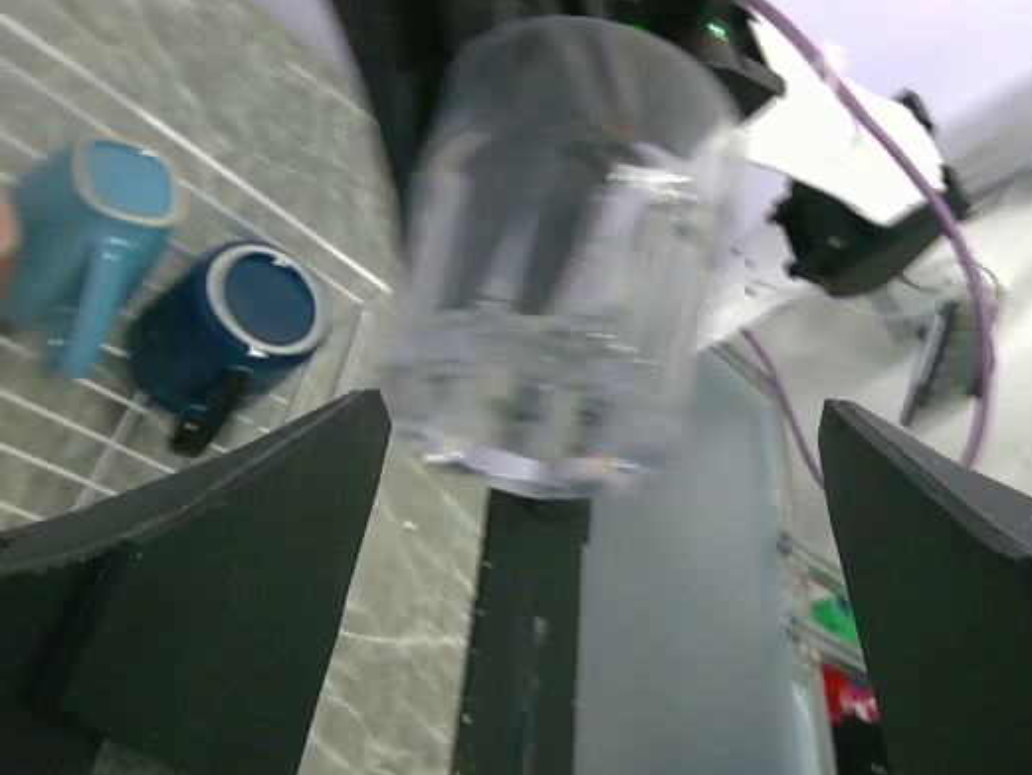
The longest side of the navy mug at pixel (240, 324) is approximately 114 mm.
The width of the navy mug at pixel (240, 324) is 78 mm.
